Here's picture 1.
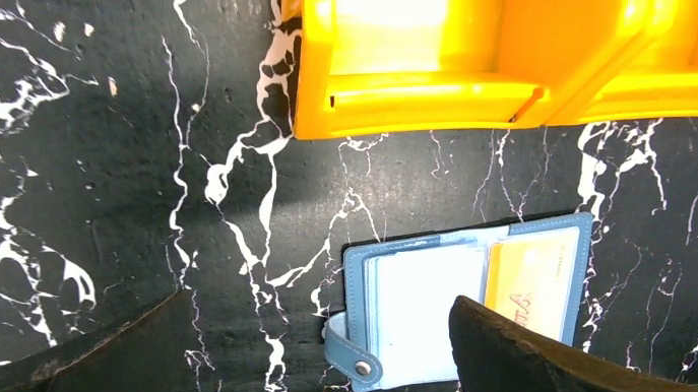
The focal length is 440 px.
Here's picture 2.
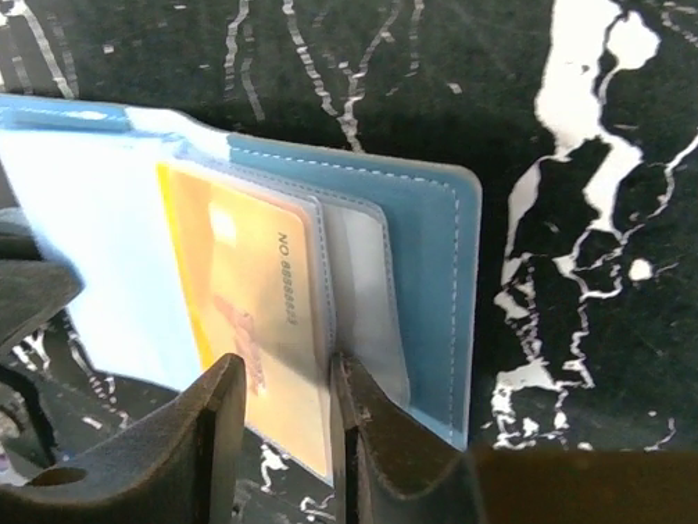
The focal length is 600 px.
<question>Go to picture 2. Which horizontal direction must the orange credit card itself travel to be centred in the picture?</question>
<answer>right</answer>
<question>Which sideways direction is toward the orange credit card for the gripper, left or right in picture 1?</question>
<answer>right</answer>
